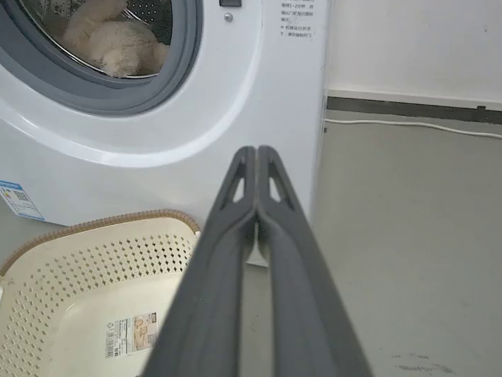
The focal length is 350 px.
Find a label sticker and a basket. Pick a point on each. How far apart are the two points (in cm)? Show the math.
Label sticker: pixel (132, 332), depth ≈ 59.4 cm
Basket: pixel (85, 282), depth ≈ 62.8 cm
Offset across the image ≈ 12.2 cm
Depth offset = 62.8 - 59.4 = 3.4 cm
Straight-line distance = √(offset across the image² + depth offset²) = √(12.2² + 3.4²) = 12.7 cm
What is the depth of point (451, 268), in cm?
64.0
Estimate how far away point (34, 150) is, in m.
0.583
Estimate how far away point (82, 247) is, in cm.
59.0
